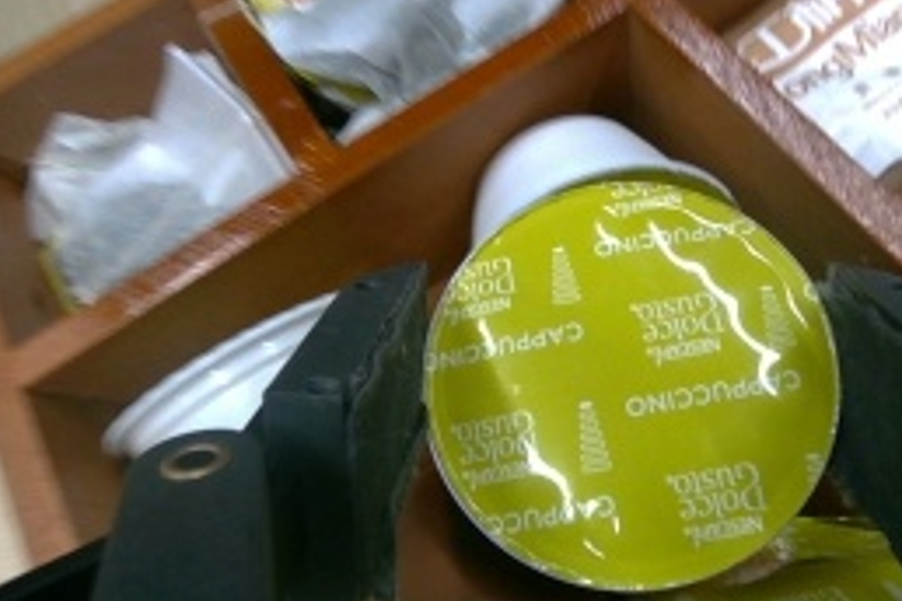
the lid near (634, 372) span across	4.6 cm
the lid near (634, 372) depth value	8.6 cm
